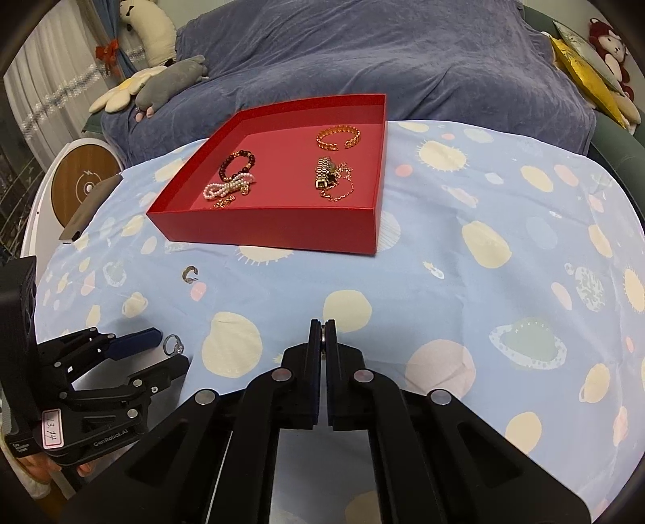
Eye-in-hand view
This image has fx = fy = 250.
The depth at the point at (477, 84) is 508 mm.
The depth at the point at (172, 122) is 779 mm.
The depth at the point at (236, 352) is 168 mm.
The depth at the point at (257, 325) is 178 mm.
The depth at the point at (196, 302) is 200 mm.
The depth at the point at (504, 427) is 101 mm.
The point at (135, 151) has a depth from the camera of 878 mm.
The actual distance between the point at (504, 427) and the point at (135, 151) is close to 1461 mm.
